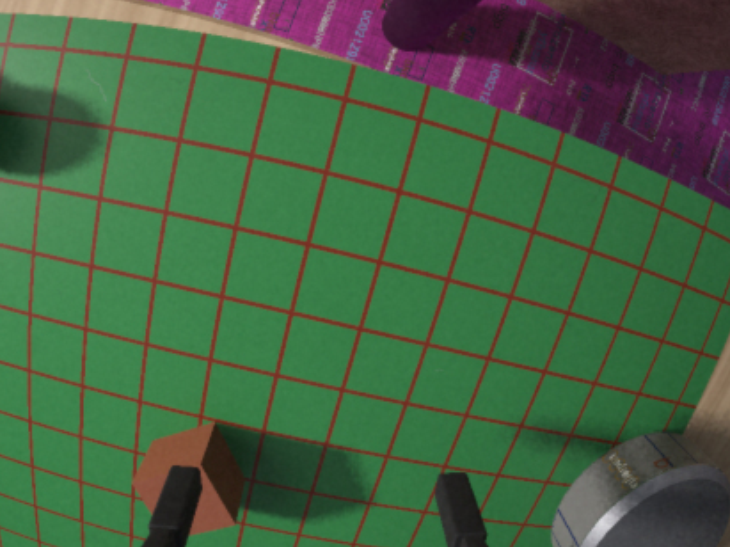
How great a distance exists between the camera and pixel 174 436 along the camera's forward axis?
189 millimetres

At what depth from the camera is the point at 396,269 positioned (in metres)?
0.180

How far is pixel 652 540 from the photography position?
7.16 inches

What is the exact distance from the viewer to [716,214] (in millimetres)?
183

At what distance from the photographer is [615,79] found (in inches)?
34.91

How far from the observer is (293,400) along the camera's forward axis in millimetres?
190

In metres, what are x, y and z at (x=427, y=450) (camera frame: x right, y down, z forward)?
(0.025, 0.069, 0.200)

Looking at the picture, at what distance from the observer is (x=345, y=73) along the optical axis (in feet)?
0.533

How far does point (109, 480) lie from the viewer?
0.638 feet

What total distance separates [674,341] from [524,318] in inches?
2.85

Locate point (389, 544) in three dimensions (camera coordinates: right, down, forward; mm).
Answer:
(12, 118, 212)

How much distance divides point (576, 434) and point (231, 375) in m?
0.142
